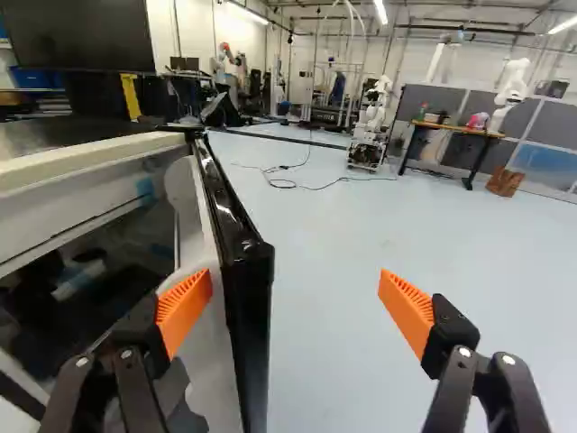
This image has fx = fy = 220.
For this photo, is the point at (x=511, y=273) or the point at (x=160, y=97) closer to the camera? point at (x=511, y=273)
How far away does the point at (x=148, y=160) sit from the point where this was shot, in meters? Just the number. 0.49
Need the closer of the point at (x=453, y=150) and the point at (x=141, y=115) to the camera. point at (x=453, y=150)
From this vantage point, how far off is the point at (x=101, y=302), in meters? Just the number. 0.52
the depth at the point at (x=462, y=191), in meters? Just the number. 2.85
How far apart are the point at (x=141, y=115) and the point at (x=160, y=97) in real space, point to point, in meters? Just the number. 0.47
